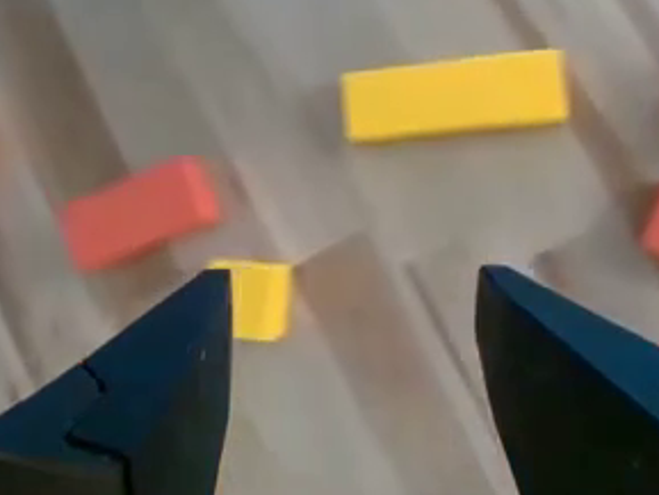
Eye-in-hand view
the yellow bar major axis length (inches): 4
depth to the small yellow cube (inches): 12
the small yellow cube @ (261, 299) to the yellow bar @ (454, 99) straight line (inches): 5
